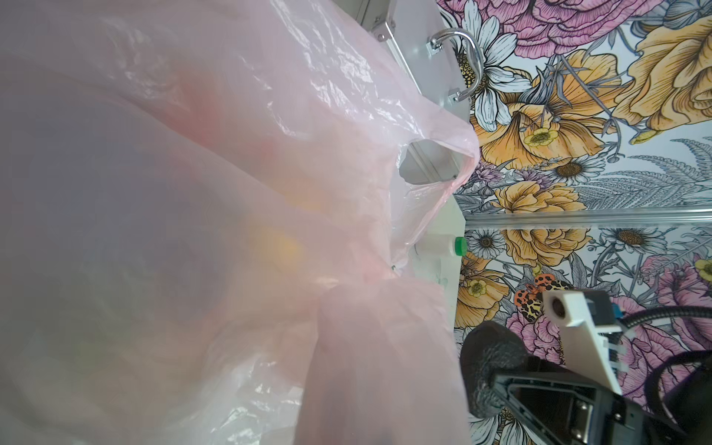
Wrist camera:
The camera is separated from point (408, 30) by twenty-six centimetres.
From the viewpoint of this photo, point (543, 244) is eighty-four centimetres away.
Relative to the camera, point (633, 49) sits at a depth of forty-four centimetres.
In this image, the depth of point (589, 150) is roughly sixty-two centimetres.
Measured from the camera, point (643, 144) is fifty-seven centimetres away.
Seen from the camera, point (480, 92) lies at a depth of fifty-eight centimetres.
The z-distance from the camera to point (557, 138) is sixty-two centimetres.
